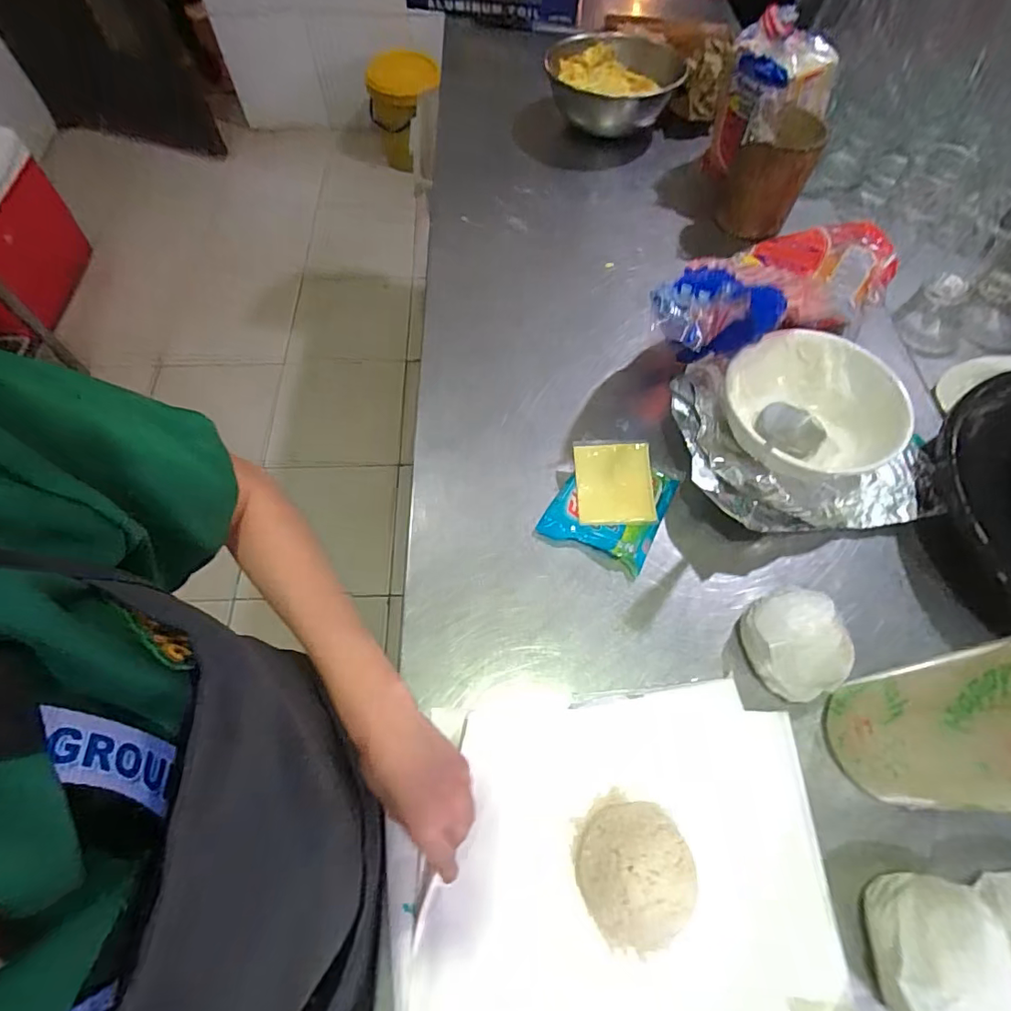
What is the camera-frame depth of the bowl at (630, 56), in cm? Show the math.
Opposite edges: (544, 68), (687, 68)
Real size across the line of sight ≈ 23.7 cm
Size in pixels = 687 − 544 = 143 px
Focal length ≈ 520 px
Depth = focal length × real size / size in pixels = 520 × 23.7 / 143 = 86.2 cm
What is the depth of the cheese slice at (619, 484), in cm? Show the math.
Opposite edges: (575, 484), (655, 484)
Real size across the line of sight ≈ 8.1 cm
Size in pixels = 655 − 575 = 80 px
Depth = focal length × real size / size in pixels = 520 × 8.1 / 80 = 52.6 cm
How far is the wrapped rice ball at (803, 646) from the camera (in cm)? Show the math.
Opposite edges: (771, 594), (822, 695)
Real size across the line of sight ≈ 9.8 cm
Size in pixels = √((822 − 771)² + (695 − 594)²) = 113 px
Depth = focal length × real size / size in pixels = 520 × 9.8 / 113 = 45.1 cm
